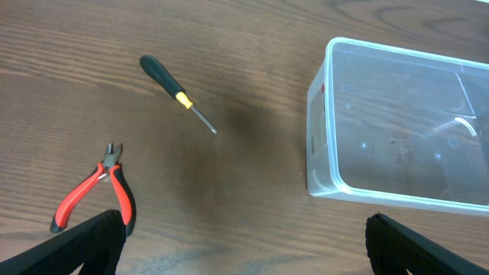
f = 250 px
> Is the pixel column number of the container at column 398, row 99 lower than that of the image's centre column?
No
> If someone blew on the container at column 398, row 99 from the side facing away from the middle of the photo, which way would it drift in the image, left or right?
Left
